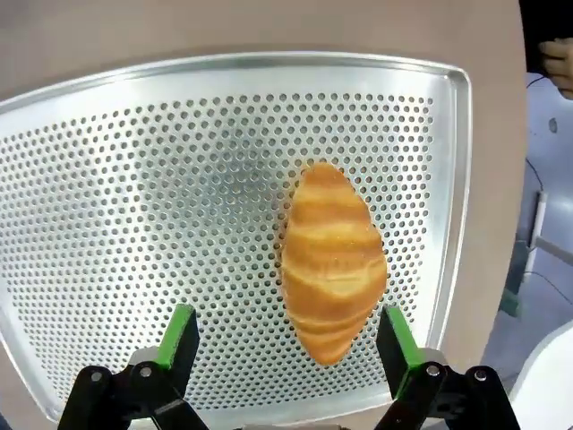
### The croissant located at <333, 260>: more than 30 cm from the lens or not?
No

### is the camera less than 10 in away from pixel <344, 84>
Yes

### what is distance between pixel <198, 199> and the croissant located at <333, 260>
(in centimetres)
~9.2 cm

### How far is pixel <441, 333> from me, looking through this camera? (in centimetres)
~25.9 cm

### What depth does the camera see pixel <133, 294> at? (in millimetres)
~213 mm

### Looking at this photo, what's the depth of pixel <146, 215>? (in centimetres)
~19.7 cm

